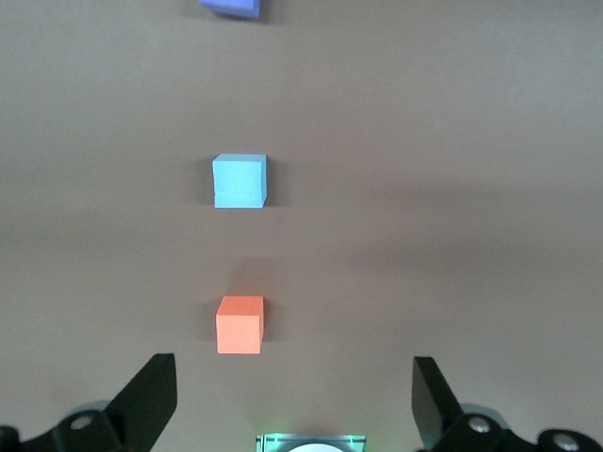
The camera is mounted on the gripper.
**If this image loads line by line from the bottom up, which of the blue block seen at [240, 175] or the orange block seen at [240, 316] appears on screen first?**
The orange block.

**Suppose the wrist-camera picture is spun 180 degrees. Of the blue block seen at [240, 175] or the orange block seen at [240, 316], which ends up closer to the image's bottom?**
The blue block.

